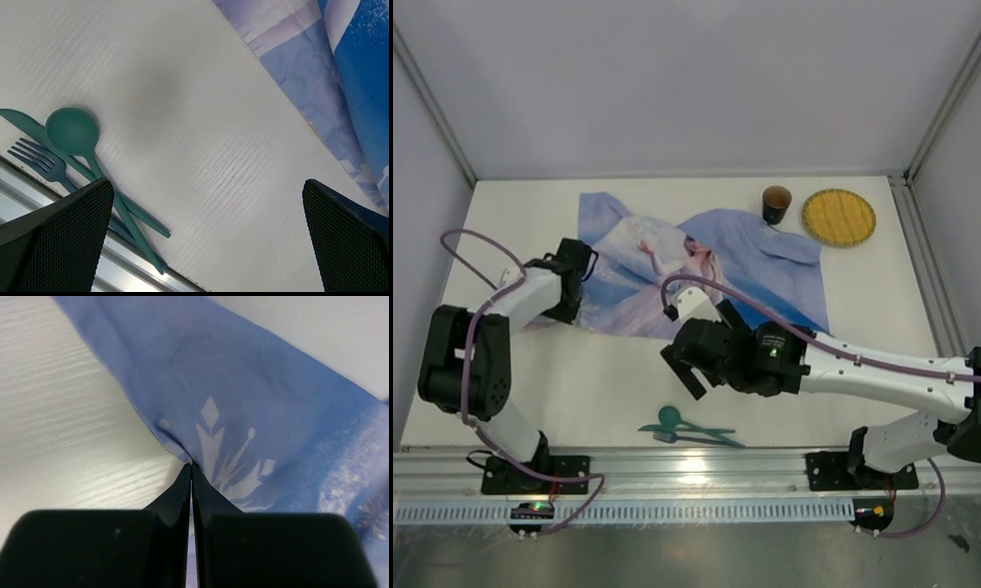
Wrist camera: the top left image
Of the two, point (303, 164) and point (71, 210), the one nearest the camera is point (71, 210).
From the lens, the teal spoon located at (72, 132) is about 290 millimeters away.
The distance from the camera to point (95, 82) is 295 millimeters.
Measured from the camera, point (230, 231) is 333 millimeters away.
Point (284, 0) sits 294 millimeters from the camera.
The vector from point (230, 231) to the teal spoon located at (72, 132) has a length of 173 millimeters.
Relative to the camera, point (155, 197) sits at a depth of 319 millimeters.
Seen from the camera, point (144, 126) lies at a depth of 306 millimeters.
